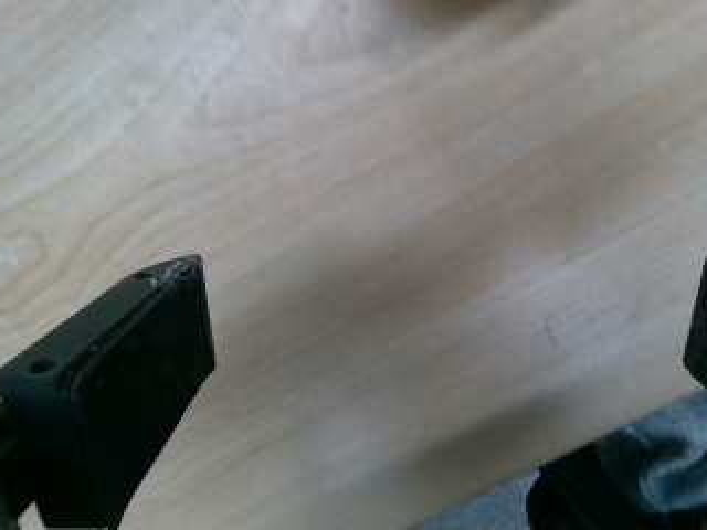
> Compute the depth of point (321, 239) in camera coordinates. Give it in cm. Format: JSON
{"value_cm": 12.3}
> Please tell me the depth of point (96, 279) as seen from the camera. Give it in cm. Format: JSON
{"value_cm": 13.2}
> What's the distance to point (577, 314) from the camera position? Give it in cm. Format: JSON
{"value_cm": 12.0}
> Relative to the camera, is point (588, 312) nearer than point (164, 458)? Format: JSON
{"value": true}
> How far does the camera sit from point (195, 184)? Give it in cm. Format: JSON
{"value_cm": 12.3}
